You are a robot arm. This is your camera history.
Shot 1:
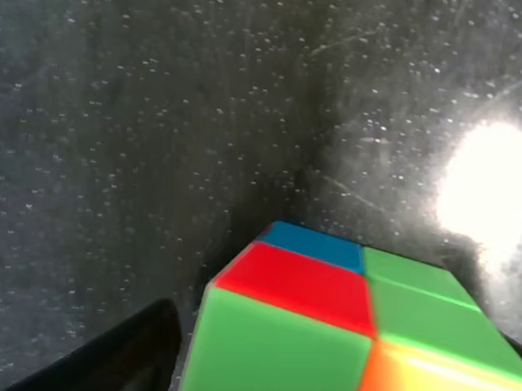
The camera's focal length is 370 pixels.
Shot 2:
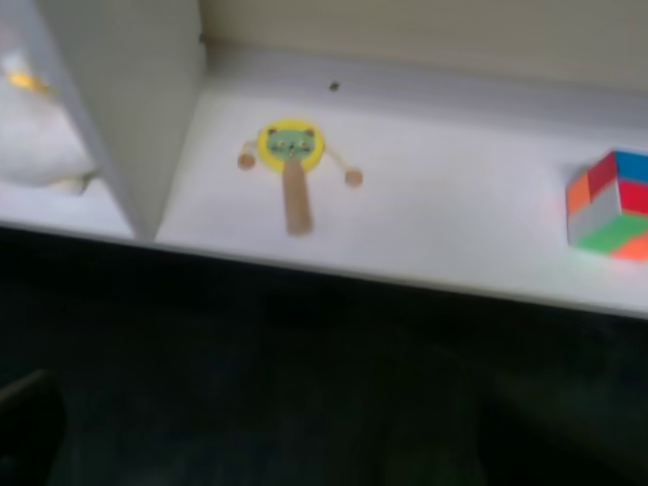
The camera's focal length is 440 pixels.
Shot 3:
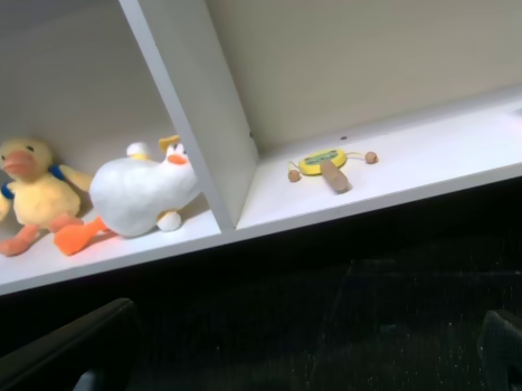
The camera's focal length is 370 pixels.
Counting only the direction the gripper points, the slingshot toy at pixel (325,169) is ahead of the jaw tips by 258 mm.
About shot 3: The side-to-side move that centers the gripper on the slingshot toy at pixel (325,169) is 6 mm to the right.
